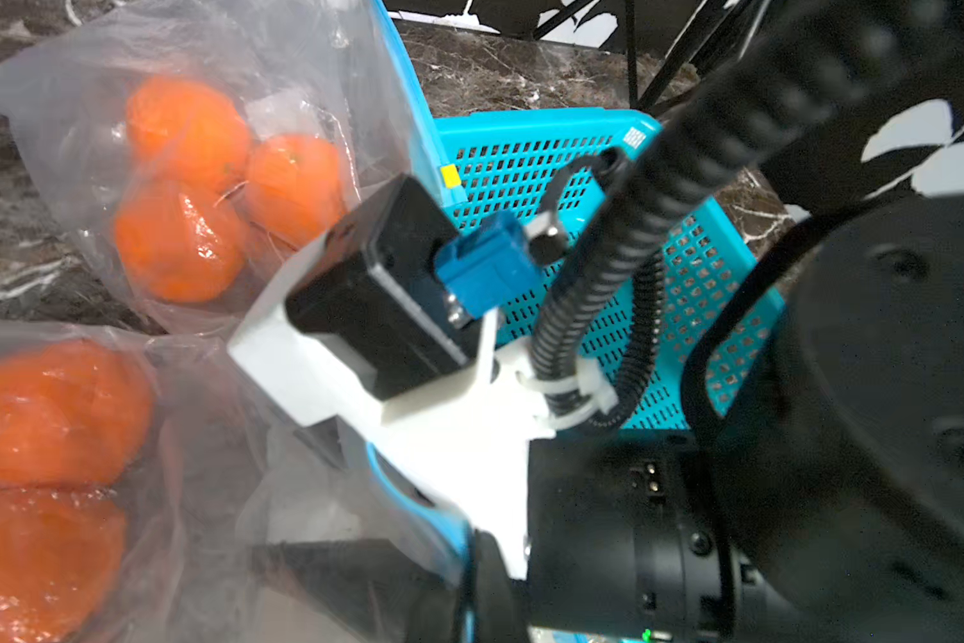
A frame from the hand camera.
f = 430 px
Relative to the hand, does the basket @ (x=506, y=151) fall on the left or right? right
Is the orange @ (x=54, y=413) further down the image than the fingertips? no
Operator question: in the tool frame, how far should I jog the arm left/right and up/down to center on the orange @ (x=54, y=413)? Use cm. 18.0 to the left, 3.8 down
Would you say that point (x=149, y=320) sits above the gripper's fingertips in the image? yes
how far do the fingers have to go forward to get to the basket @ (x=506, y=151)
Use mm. 297
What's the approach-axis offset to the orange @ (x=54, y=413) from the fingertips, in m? 0.089
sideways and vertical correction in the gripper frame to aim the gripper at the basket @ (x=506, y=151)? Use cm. 3.8 to the right, 3.7 up
